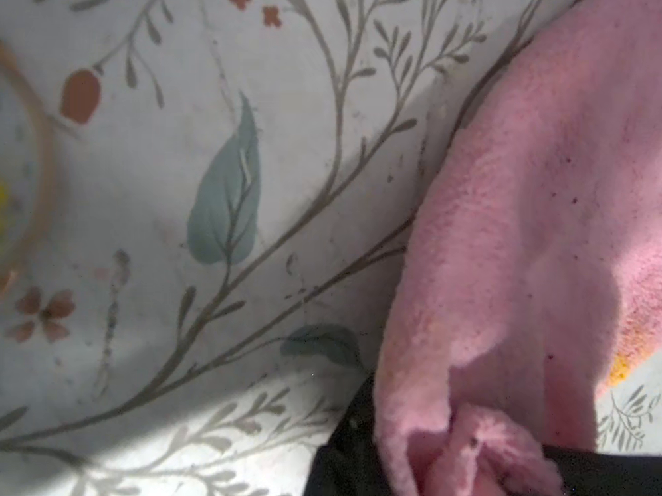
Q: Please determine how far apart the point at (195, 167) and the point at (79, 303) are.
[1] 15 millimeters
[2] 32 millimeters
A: 2
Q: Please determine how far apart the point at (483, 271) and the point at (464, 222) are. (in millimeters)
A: 12 millimeters.
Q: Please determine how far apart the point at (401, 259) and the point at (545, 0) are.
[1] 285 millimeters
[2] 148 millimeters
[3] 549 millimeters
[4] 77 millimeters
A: 4
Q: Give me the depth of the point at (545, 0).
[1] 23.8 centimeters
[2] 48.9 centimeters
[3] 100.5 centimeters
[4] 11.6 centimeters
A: 4
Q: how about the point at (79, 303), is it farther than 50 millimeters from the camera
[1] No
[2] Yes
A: 2
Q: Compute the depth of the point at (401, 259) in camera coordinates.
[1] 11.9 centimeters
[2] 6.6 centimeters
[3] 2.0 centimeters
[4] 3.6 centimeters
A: 1
